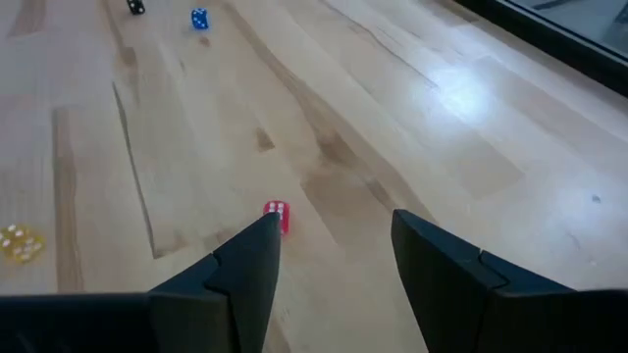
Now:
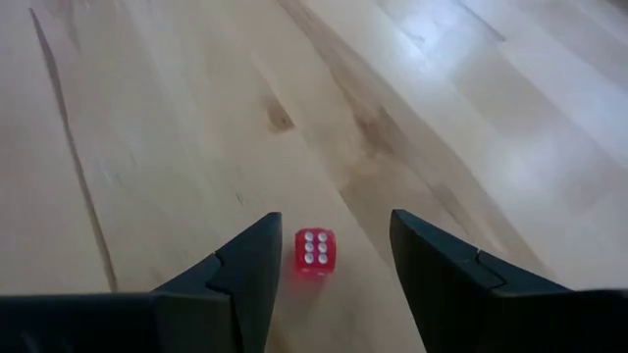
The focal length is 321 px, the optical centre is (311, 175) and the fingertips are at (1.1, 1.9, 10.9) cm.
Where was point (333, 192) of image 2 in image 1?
[297, 186]
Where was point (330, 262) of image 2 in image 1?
[284, 222]
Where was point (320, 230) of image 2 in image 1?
[280, 201]
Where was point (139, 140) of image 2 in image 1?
[174, 157]
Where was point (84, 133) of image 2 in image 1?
[140, 155]
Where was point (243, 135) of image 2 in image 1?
[239, 153]
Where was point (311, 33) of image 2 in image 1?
[293, 89]
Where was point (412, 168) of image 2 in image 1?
[355, 172]
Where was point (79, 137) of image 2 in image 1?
[137, 158]
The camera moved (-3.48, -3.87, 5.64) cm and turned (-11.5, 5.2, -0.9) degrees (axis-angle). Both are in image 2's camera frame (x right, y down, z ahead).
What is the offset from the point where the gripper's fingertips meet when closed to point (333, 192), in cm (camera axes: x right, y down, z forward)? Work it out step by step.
Match in image 1: (297, 186)
Lens distortion: small
Without the rotation = (297, 186) rotated by (11.5, -5.2, 0.9) degrees = (267, 120)
Disparity in y = 120 - 192 = -72 px
Pixels from centre = 120 - 175 = -55 px
Depth = (focal length * move down - pixels from centre * move ahead) / disparity = (321 * (-3.87) - (-55) * 5.64) / (-72) = (-1242.27 - (-310.2)) / (-72) = -932.07 / (-72) = 12.9 cm
Right of the camera = (x - centre x) * depth / focal length = (333 - 311) * 12.9 / 321 = 0.9 cm
Down from the camera = (y - centre y) * depth / focal length = (192 - 175) * 12.9 / 321 = 0.7 cm
From the fingertips = (right, down, depth) - fingertips = (0.9, 0.7, 12.9) - (1.1, 1.9, 10.9) = (-0.2, -1.2, 2.0) cm
Between the fingers? no
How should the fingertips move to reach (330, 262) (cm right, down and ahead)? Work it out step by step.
Match in image 1: (284, 222)
Lens distortion: small
Without the rotation = (284, 222) rotated by (11.5, -5.2, 0.9) degrees = (254, 157)
Disparity in y = 157 - 262 = -105 px
Pixels from centre = 157 - 175 = -18 px
Depth = (focal length * move down - pixels from centre * move ahead) / disparity = (321 * (-3.87) - (-18) * 5.64) / (-105) = (-1242.27 - (-101.52)) / (-105) = -1140.75 / (-105) = 10.9 cm
Right of the camera = (x - centre x) * depth / focal length = (330 - 311) * 10.9 / 321 = 0.6 cm
Down from the camera = (y - centre y) * depth / focal length = (262 - 175) * 10.9 / 321 = 3.0 cm
From the fingertips = (right, down, depth) - fingertips = (0.6, 3.0, 10.9) - (1.1, 1.9, 10.9) = (-0.5, 1.1, 0.0) cm
Between the fingers? maybe
